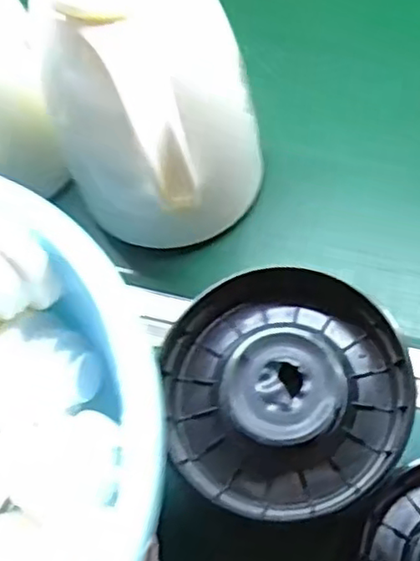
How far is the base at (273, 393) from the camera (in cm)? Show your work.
Edges: (163, 390), (416, 390)
Real size ≈ 14.4 cm
Size in pixels = 416 − 163 = 253 px
Focal length ≈ 660 px
Depth = focal length × real size / size in pixels = 660 × 14.4 / 253 = 37.6 cm
